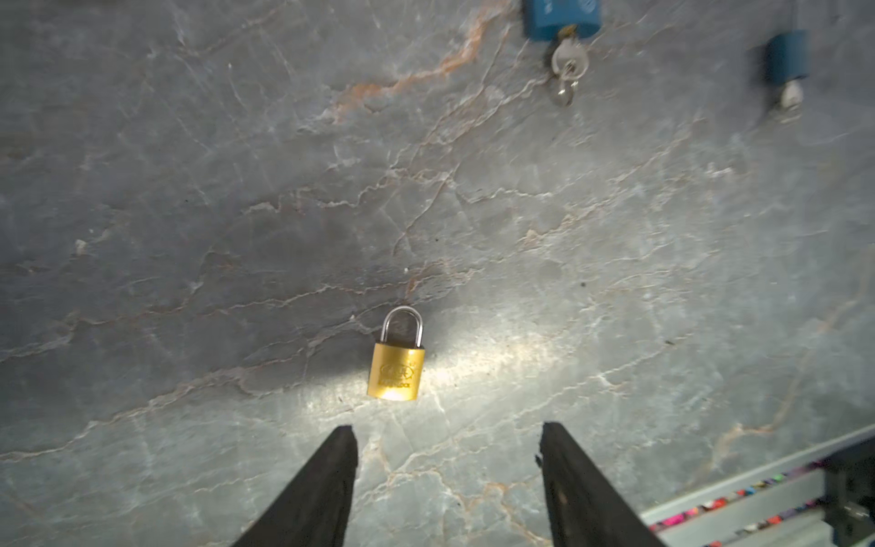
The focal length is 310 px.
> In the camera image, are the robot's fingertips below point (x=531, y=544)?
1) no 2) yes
1
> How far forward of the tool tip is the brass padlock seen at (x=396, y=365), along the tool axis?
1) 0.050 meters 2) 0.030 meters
1
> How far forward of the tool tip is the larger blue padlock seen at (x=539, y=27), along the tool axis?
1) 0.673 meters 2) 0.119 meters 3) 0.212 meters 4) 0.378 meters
2
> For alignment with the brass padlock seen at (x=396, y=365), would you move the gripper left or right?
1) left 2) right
1
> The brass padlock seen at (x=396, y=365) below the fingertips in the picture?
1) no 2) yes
1
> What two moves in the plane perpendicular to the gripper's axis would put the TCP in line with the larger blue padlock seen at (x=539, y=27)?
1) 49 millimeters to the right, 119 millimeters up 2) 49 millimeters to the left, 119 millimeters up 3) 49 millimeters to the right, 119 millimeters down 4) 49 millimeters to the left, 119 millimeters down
1
